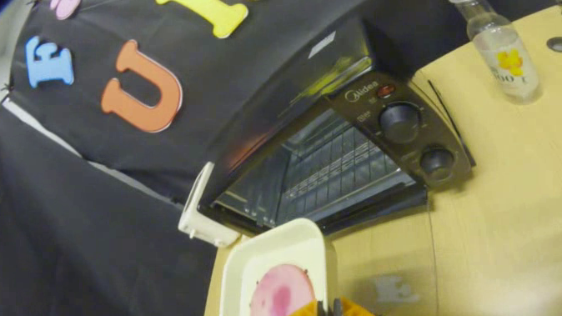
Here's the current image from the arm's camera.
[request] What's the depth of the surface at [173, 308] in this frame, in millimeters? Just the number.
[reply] 919
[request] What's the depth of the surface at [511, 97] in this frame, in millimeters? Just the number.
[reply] 245
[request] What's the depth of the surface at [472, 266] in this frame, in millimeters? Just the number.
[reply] 195
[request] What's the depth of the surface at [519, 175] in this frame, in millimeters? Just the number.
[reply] 204
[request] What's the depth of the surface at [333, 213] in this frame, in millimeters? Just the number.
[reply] 369
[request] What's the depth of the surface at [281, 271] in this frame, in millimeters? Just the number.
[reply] 182
